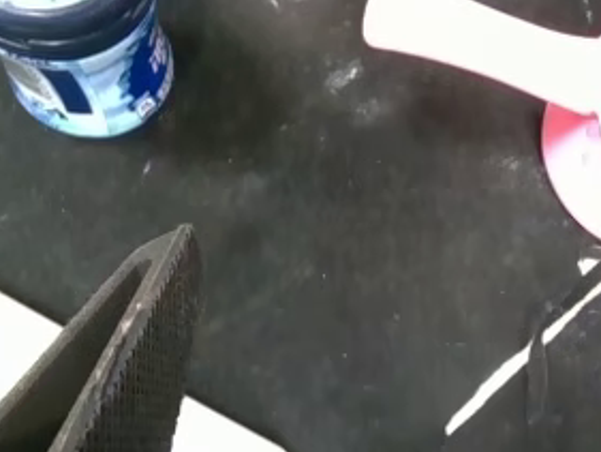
What's the depth to the spot at (326, 93)?
Answer:
24.7 centimeters
Range to the spot at (202, 200)?
Answer:
23.4 centimeters
Give me the range from the camera to the spot at (401, 427).
Answer:
22.6 centimeters
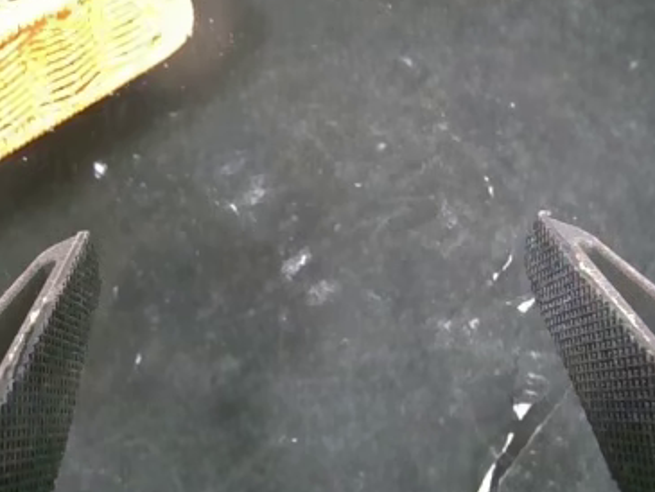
What's the depth to the spot at (22, 322)?
Answer:
8.9 centimeters
Range to the spot at (397, 194)?
Answer:
26.9 centimeters
Give me the range from the camera to the spot at (38, 214).
Answer:
21.6 centimeters
